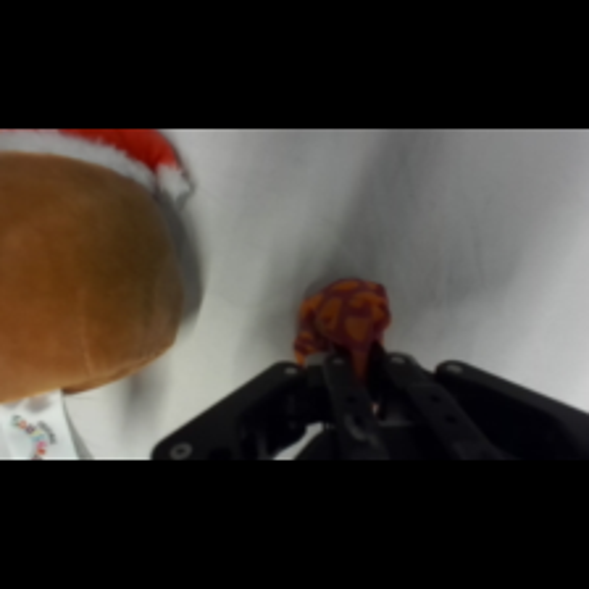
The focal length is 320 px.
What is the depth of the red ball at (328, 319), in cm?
15.4
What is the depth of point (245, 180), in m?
0.164
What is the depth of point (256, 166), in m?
0.163
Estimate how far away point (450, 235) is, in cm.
17.2
